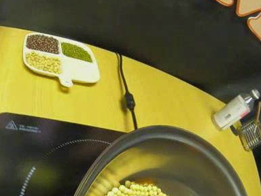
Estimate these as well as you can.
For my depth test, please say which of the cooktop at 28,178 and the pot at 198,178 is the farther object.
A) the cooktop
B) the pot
B
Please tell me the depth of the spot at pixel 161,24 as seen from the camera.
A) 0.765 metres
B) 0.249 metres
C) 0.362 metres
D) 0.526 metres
D
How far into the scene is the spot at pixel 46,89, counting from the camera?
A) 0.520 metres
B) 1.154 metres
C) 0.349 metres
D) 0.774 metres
C
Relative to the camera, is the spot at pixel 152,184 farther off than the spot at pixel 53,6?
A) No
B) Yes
A
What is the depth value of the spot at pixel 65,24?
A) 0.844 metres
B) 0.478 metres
B
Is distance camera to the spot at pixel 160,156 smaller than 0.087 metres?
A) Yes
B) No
B
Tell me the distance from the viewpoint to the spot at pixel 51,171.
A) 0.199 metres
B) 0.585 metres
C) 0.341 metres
A
